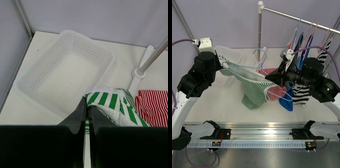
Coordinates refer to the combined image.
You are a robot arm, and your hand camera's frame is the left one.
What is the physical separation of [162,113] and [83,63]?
1.332 ft

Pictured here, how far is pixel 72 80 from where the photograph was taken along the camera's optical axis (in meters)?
0.609

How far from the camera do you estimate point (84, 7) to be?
572mm

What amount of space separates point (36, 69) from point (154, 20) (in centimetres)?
53.3

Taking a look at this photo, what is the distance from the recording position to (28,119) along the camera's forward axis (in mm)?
534

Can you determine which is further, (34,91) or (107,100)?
(34,91)

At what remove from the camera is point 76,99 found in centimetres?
57.0

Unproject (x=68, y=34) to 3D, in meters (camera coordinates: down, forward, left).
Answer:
(-0.218, 0.602, 0.069)

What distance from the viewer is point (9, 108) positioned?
0.552 metres

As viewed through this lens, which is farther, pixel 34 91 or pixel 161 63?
pixel 161 63

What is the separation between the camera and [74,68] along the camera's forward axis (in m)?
0.636

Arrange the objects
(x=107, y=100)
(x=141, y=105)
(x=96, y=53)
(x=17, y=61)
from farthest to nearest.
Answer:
1. (x=17, y=61)
2. (x=96, y=53)
3. (x=141, y=105)
4. (x=107, y=100)

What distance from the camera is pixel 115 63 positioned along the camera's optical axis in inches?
26.08

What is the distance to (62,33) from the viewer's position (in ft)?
1.949

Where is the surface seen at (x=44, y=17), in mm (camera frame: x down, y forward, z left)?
(-313, 654, 186)

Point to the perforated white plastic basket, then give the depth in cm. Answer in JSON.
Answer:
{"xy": [65, 73], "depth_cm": 62.3}

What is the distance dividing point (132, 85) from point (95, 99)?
50.0 centimetres

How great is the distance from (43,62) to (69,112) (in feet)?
0.751
